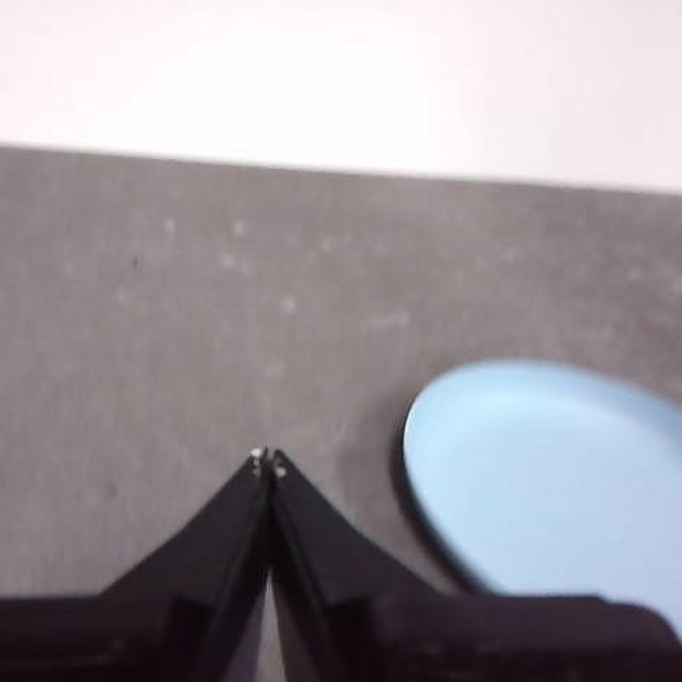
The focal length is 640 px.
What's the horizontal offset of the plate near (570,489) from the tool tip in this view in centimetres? 16.0 cm to the right.
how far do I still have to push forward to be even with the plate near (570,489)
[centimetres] Around 18.0 cm.
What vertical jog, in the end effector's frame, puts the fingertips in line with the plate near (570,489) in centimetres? 12.2 cm down.
